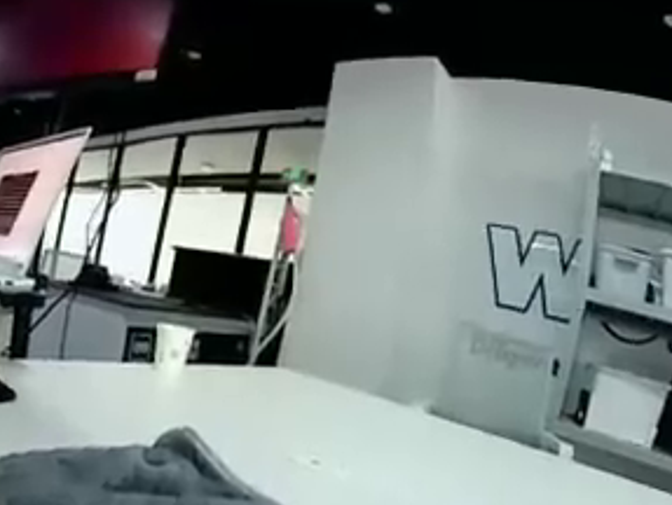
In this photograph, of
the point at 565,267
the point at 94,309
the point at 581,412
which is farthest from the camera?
the point at 565,267

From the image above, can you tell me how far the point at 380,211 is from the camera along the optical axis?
2.81 m

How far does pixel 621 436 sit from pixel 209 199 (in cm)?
374.6

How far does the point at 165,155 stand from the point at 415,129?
300.4 centimetres

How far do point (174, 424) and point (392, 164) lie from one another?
8.070 feet

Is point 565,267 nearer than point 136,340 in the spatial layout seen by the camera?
No

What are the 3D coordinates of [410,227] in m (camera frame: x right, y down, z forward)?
(0.416, -0.143, 2.725)

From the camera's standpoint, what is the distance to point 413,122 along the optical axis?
2823 mm

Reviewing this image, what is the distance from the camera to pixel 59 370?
0.65 meters

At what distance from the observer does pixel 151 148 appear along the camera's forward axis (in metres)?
4.97

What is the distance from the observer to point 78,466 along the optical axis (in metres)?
0.25

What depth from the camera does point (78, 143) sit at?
64.8 centimetres

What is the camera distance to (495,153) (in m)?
2.81

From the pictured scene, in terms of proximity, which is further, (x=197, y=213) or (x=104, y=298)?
(x=197, y=213)

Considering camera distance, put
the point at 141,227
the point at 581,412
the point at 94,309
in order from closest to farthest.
the point at 581,412 → the point at 94,309 → the point at 141,227

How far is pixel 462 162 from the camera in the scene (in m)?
2.89

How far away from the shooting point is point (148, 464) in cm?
27.4

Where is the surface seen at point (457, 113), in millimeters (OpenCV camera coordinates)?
(785, -881, 2961)

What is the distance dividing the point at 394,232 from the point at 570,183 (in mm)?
1081

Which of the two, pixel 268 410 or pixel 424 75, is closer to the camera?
pixel 268 410

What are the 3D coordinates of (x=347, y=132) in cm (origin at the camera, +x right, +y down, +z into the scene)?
(9.6, -74.2, 299.8)

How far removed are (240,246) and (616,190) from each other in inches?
116.42

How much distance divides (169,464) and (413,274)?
2454 mm
